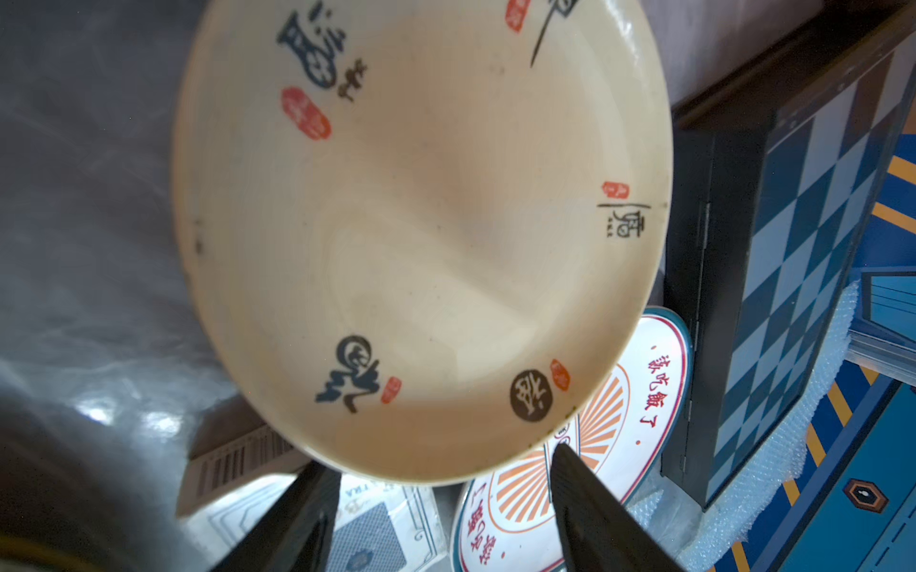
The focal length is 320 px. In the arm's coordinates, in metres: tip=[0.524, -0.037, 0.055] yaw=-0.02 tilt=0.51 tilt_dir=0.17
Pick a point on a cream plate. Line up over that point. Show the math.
Cream plate: at (345, 110)
Spot straight below the gripper: (448, 462)
Gap right in the picture ≈ -0.015 m
Gap up in the picture ≈ 0.090 m
Picture right, in the arm's axes = (cos(yaw), sin(yaw)) = (cos(-0.02), sin(-0.02)) = (1.000, -0.020)
Picture up, in the arm's axes = (-sin(yaw), cos(yaw)) = (0.020, 1.000)
Move = gap right × picture right + gap up × picture up = -0.015 × (1.000, -0.020) + 0.090 × (0.020, 1.000) = (-0.013, 0.090) m
Target = tip + move = (0.524, -0.037) + (-0.013, 0.090) = (0.511, 0.053) m
Distance to move = √((-0.013)² + 0.090²) = 0.091 m
Lined up before the move (within 0.02 m)? 0.091 ≥ 0.02, so no
